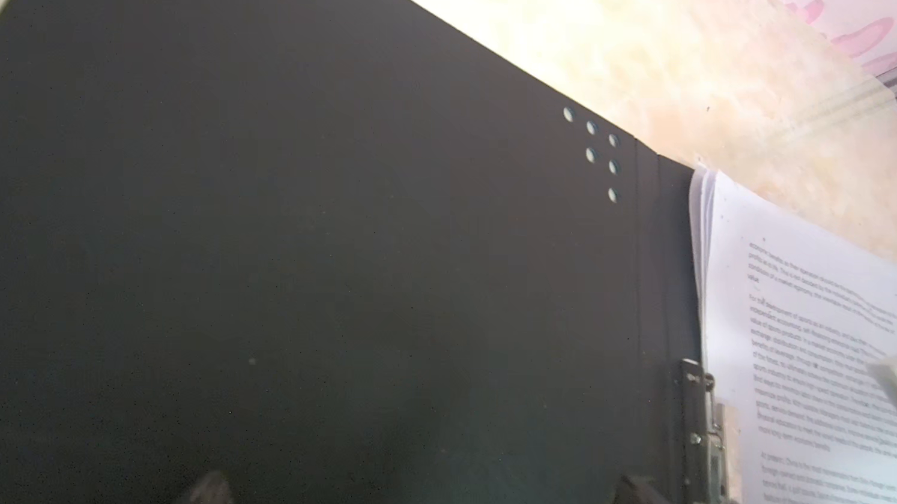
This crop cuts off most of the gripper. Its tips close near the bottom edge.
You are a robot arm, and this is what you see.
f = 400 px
(1) Horizontal alignment with the bare black cover near (292,251) requires moving which way, left or right?
1. left
2. right
Solution: 1
(2) Which way is the metal clip near (697,438) from the fingertips, left or right, and how far?
1. 0.123 m right
2. 0.123 m left
Solution: 1
(3) What's the approach distance from the fingertips to the metal clip near (697,438)?
1. 0.020 m
2. 0.036 m
3. 0.063 m
4. 0.110 m
Solution: 3
(4) How far back from the lens is the bare black cover near (292,251)?
1. 0.189 m
2. 0.117 m
3. 0.072 m
Solution: 2
(5) Which vertical adjustment, up or down in the camera picture, aims the jaws straight at the bare black cover near (292,251)?
1. down
2. up
Solution: 2
